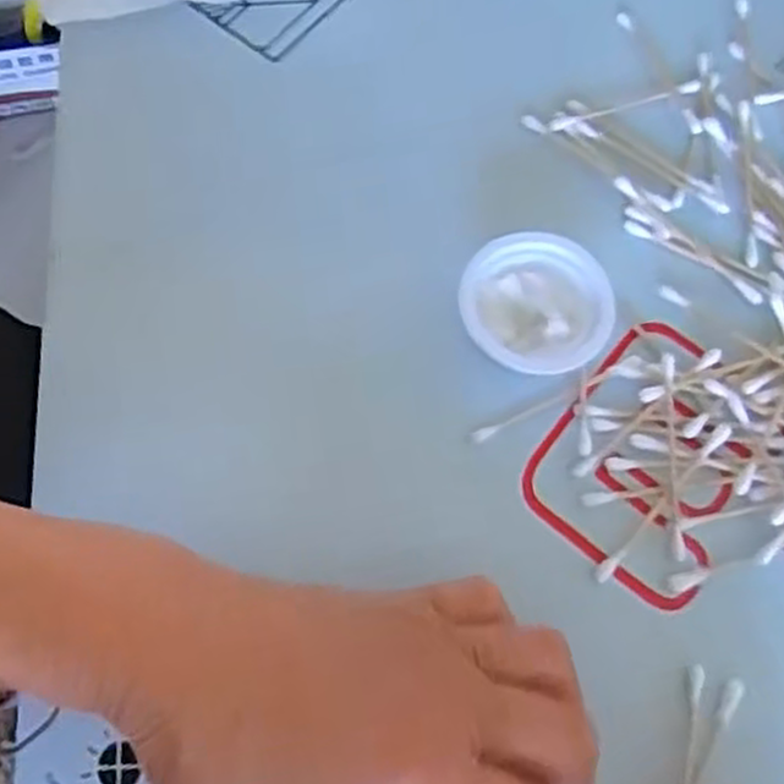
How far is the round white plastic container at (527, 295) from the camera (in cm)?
34.6
